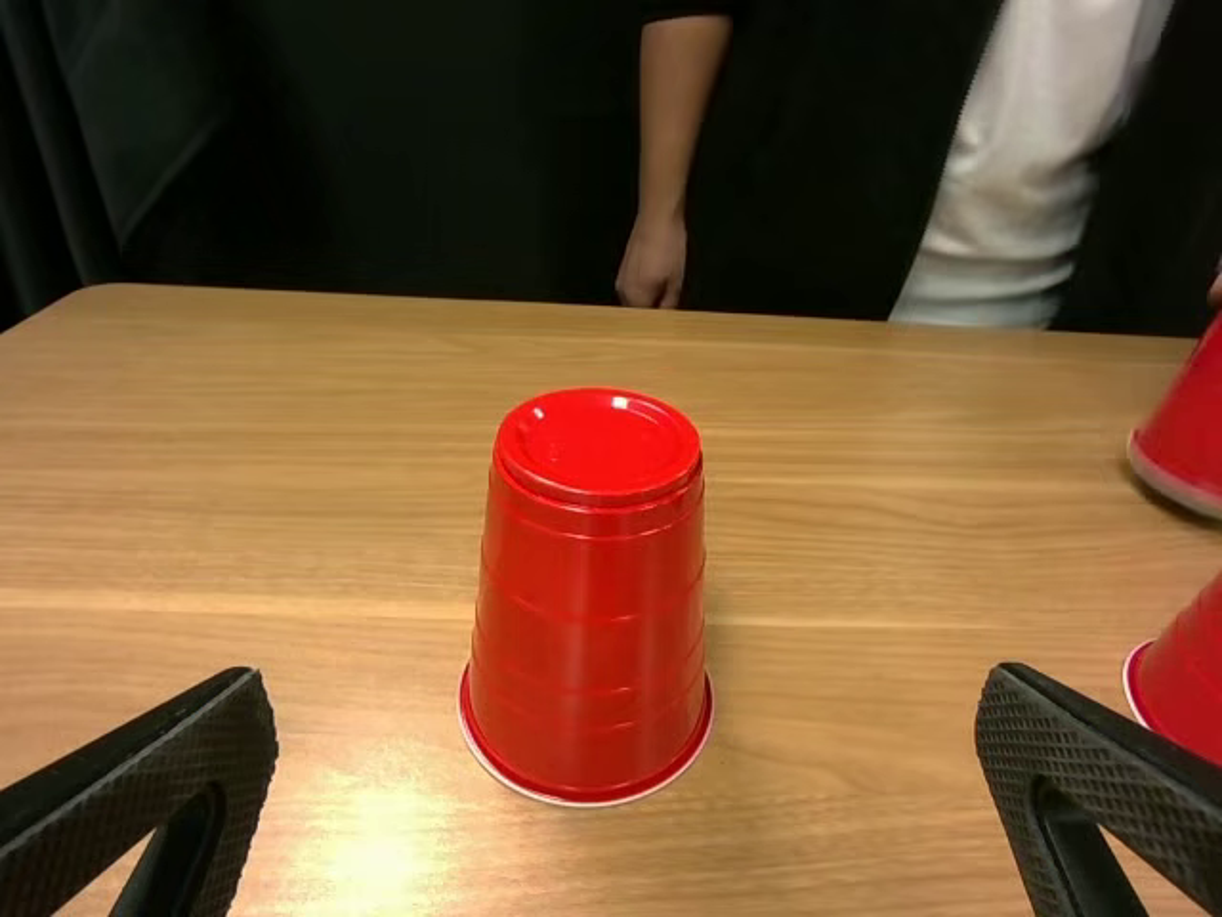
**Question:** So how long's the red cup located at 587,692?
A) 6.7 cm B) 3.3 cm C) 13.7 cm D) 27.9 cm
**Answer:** C

